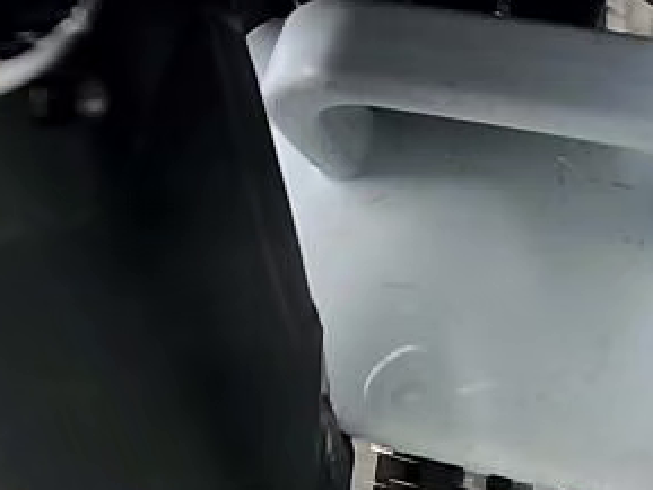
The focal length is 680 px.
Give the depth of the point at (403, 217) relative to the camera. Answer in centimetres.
10.2
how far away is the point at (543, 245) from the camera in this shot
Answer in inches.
3.8
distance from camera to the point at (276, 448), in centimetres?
7.2
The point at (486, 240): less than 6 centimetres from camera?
No
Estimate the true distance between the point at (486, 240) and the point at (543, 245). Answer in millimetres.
8
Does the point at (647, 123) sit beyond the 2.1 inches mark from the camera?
Yes
